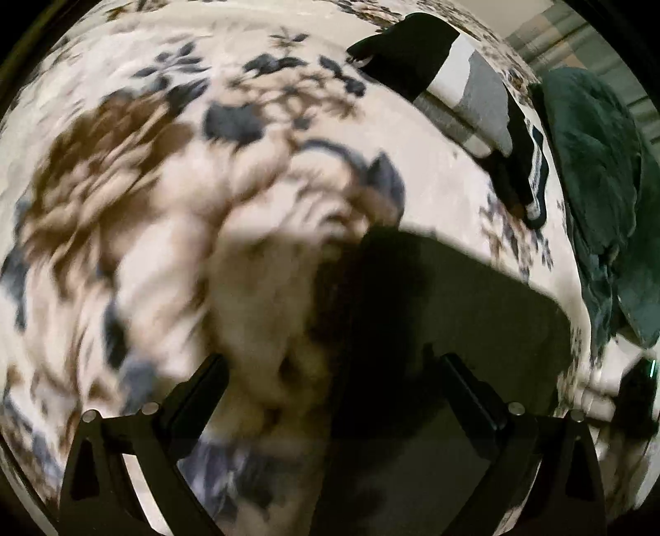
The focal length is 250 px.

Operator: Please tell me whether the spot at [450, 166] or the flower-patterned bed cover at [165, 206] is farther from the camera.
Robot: the spot at [450, 166]
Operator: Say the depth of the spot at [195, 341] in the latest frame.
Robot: 12.0 centimetres
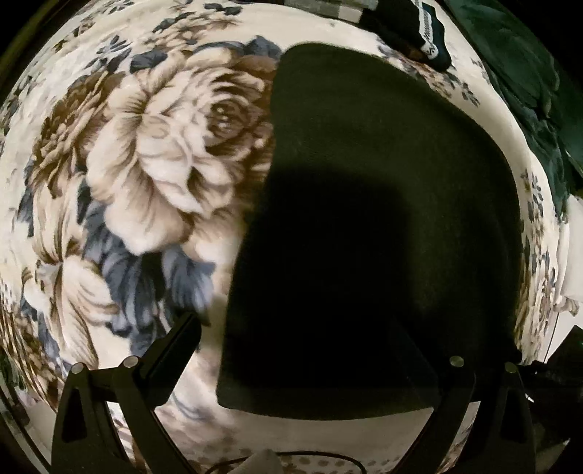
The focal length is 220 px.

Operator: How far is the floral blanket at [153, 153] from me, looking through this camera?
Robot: 14.0 centimetres
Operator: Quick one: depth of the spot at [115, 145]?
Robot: 12.8 centimetres
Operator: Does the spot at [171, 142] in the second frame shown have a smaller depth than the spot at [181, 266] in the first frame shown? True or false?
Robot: false
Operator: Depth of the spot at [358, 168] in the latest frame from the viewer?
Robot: 13.7 centimetres
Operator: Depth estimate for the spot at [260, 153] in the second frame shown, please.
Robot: 15.3 centimetres
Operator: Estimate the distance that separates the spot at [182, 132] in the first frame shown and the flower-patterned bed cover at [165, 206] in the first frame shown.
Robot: 5.6 centimetres
